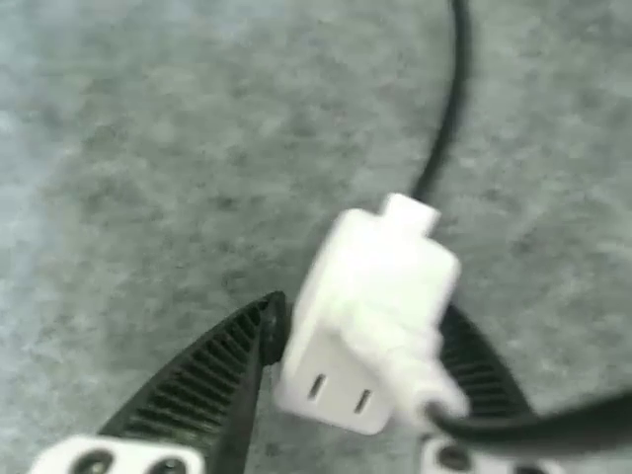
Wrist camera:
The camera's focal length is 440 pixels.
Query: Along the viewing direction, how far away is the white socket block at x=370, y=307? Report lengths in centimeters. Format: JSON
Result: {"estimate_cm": 9.0}
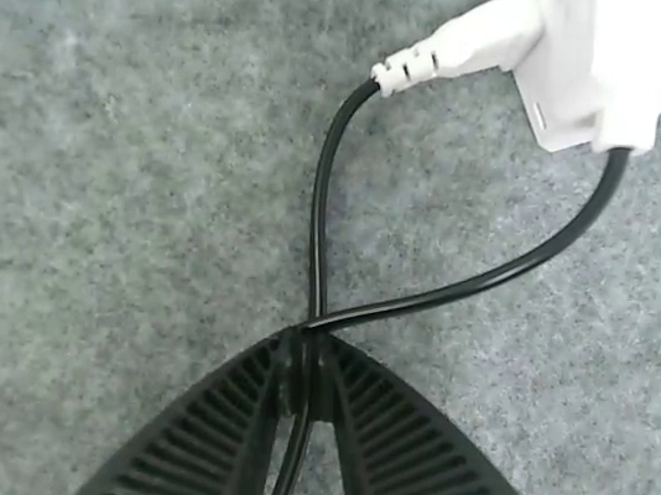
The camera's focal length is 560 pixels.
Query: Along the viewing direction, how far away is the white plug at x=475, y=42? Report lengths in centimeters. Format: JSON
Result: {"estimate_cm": 12.6}
